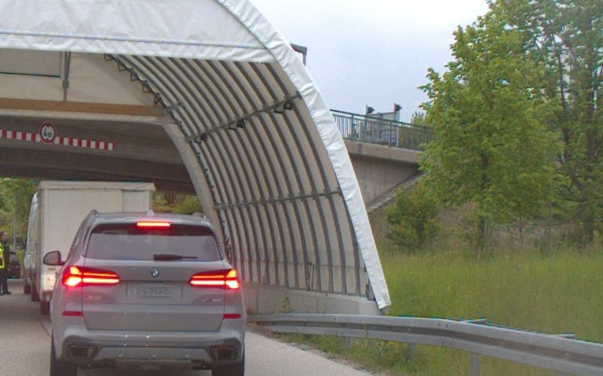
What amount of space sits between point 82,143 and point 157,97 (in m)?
14.2

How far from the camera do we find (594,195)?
3575 cm

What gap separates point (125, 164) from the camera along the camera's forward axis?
50.4 metres

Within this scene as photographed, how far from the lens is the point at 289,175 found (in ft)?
77.2

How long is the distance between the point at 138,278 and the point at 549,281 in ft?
25.1

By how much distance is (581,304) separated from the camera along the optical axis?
14.9 meters

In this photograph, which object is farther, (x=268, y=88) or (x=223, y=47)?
(x=268, y=88)

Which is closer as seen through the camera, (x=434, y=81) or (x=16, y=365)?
(x=16, y=365)

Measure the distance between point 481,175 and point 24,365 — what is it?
18.7 meters

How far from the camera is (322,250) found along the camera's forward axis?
22.9 meters

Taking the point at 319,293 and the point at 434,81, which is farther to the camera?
the point at 434,81

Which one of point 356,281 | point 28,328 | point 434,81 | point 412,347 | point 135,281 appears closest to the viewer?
point 135,281

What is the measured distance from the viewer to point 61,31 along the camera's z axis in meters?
18.7

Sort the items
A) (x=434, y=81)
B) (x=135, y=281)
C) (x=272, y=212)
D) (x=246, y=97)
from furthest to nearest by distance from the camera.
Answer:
(x=434, y=81)
(x=272, y=212)
(x=246, y=97)
(x=135, y=281)

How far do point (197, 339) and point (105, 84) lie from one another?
61.7ft

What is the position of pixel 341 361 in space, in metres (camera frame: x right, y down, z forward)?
(0.51, 2.14, 15.08)

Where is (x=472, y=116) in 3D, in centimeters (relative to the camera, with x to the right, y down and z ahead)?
(440, -176, 3084)

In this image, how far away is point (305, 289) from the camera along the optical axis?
23396 millimetres

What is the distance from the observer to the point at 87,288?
35.8ft

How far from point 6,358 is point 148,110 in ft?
50.7

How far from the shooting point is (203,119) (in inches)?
1076

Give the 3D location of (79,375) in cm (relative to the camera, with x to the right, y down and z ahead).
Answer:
(-221, 180, 1150)

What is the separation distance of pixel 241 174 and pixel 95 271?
15861mm
